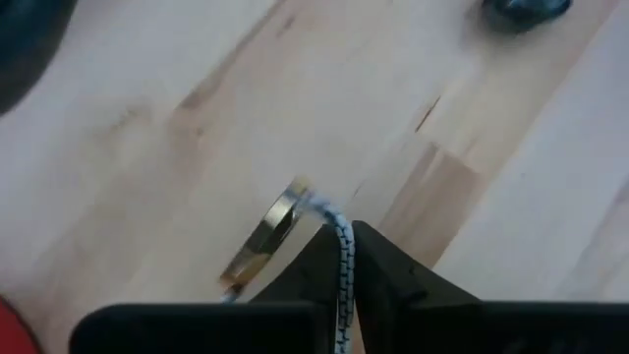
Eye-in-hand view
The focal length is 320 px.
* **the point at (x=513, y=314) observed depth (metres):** 0.03
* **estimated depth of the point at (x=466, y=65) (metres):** 0.15
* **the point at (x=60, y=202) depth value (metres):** 0.14
